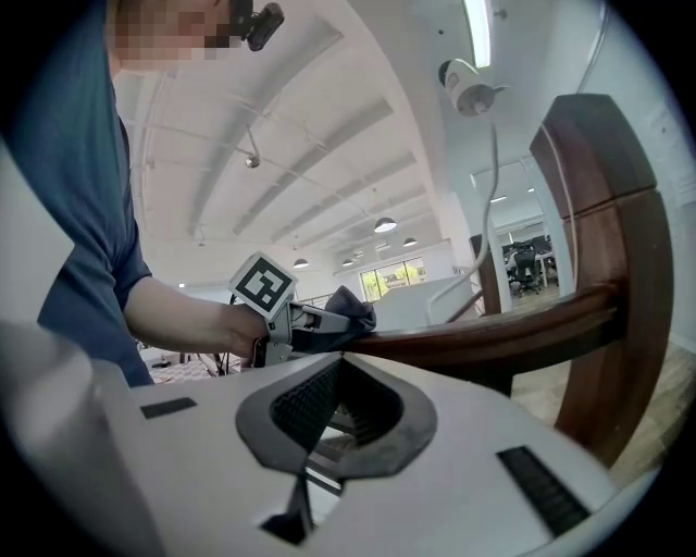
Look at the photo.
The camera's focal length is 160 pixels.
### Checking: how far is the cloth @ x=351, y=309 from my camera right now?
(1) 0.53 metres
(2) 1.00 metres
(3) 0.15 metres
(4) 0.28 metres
(4)

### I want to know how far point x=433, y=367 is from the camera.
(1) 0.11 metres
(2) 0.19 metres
(2)

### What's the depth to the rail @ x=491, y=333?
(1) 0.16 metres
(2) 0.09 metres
(1)

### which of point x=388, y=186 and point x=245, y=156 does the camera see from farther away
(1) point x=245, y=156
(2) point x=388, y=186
(2)

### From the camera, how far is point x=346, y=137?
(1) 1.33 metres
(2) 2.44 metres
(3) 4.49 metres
(2)

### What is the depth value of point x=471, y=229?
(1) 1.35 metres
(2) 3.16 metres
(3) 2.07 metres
(3)

